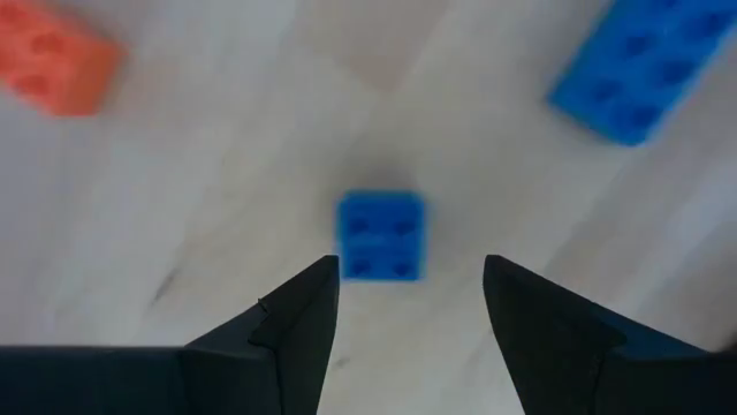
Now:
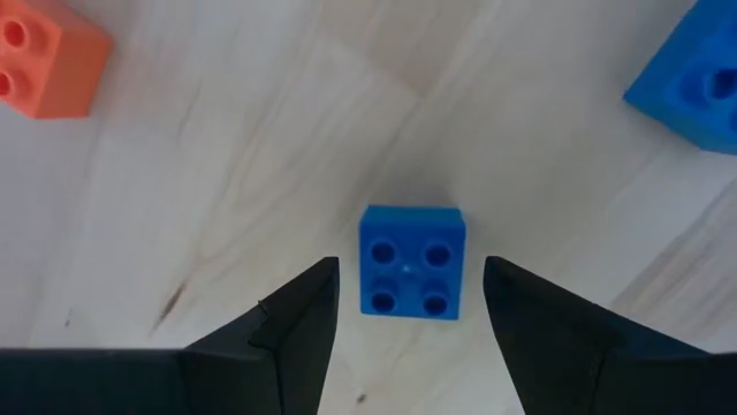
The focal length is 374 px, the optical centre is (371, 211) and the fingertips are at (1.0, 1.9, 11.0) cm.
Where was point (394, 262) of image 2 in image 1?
[366, 232]
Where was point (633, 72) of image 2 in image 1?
[551, 72]
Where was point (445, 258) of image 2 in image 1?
[409, 231]
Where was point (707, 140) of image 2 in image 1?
[613, 133]
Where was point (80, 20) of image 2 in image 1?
[96, 33]
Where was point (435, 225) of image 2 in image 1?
[401, 204]
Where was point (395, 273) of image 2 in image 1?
[367, 243]
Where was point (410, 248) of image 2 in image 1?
[381, 224]
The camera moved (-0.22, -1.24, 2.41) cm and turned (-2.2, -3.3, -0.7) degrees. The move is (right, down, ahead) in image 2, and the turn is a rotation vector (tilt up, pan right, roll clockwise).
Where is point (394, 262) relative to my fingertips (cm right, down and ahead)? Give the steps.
In image 1: (366, 232)
Lens distortion: small
Without the rotation = (366, 232) rotated by (2.2, 3.3, 0.7) degrees = (387, 218)
Parallax in y = 218 - 262 = -44 px
Pixels from centre = 218 - 211 = 7 px
Depth = (focal length * move down - pixels from centre * move ahead) / parallax = (374 * (-1.24) - 7 * 2.41) / (-44) = (-463.76 - 16.87) / (-44) = -480.63 / (-44) = 10.9 cm
Right of the camera = (x - centre x) * depth / focal length = (394 - 371) * 10.9 / 374 = 0.7 cm
Down from the camera = (y - centre y) * depth / focal length = (262 - 211) * 10.9 / 374 = 1.5 cm
From the fingertips = (right, down, depth) - fingertips = (0.7, 1.5, 10.9) - (1.0, 1.9, 11.0) = (-0.3, -0.4, -0.1) cm
Between the fingers? yes
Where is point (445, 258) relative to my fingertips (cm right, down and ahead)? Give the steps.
In image 1: (409, 231)
Lens distortion: small
Without the rotation = (409, 231) rotated by (2.2, 3.3, 0.7) degrees = (431, 217)
Parallax in y = 217 - 258 = -41 px
Pixels from centre = 217 - 211 = 6 px
Depth = (focal length * move down - pixels from centre * move ahead) / parallax = (374 * (-1.24) - 6 * 2.41) / (-41) = (-463.76 - 14.46) / (-41) = -478.22 / (-41) = 11.7 cm
Right of the camera = (x - centre x) * depth / focal length = (445 - 371) * 11.7 / 374 = 2.3 cm
Down from the camera = (y - centre y) * depth / focal length = (258 - 211) * 11.7 / 374 = 1.5 cm
From the fingertips = (right, down, depth) - fingertips = (2.3, 1.5, 11.7) - (1.0, 1.9, 11.0) = (1.3, -0.4, 0.7) cm
Between the fingers? maybe
